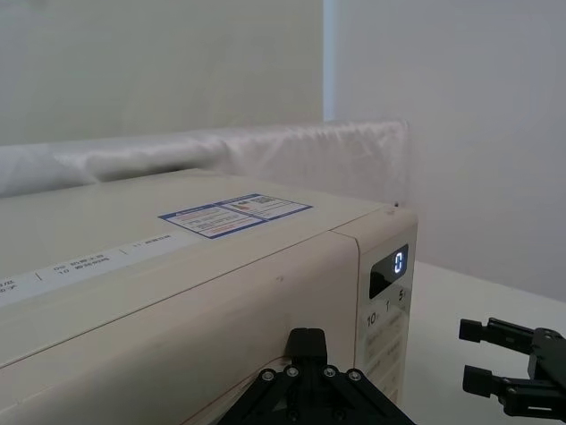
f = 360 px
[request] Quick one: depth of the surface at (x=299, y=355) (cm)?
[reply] Approximately 15.5 cm.
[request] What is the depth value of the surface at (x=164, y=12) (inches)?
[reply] 20.9 in, roughly.
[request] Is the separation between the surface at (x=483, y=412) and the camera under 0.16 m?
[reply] Nope
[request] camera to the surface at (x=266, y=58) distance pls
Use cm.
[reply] 70.7 cm or so.
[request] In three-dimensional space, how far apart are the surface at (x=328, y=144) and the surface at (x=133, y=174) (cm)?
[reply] Looks like 37.2 cm.
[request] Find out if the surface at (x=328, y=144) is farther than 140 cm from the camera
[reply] Nope
